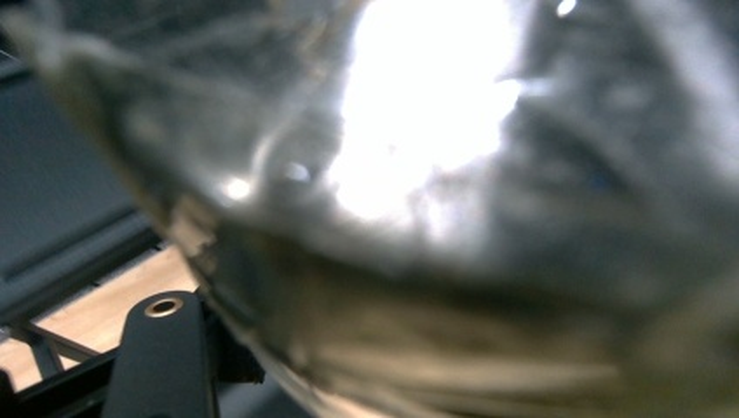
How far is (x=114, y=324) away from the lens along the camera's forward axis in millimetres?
402
